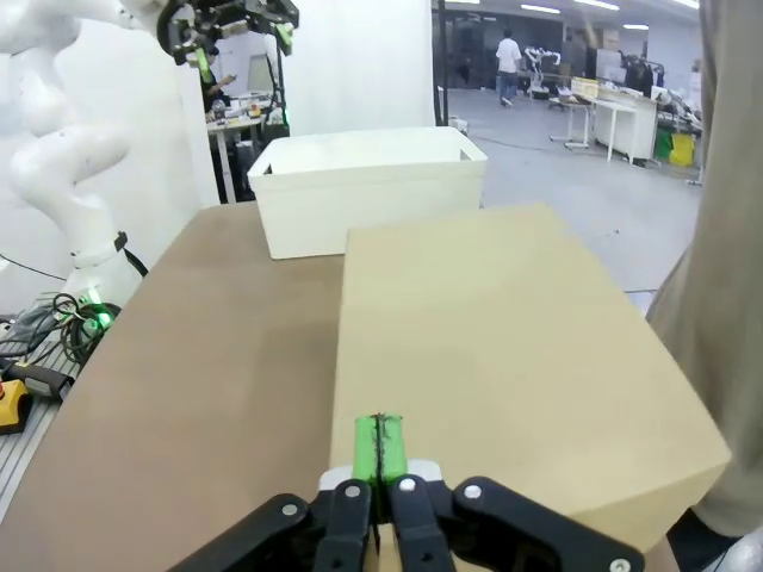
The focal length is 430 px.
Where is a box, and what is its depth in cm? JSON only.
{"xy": [318, 185], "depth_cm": 59.7}
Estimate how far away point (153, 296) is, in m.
0.602
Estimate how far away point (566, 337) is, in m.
0.273
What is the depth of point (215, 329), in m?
0.523
